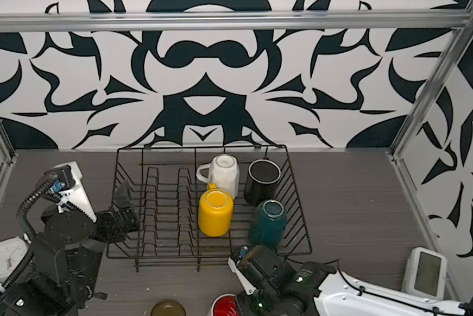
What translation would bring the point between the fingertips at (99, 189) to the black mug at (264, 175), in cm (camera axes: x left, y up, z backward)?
-33.9, 3.6, -32.5
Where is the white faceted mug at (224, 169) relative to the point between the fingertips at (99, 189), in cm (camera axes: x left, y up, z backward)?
-23.9, 5.1, -31.9
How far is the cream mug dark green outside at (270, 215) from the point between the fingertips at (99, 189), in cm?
40.8
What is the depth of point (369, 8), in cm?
95.1
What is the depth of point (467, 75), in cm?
100.0
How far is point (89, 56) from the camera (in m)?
1.028
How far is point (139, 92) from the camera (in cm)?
112.6
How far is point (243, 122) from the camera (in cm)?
121.1
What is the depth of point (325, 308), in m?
0.584
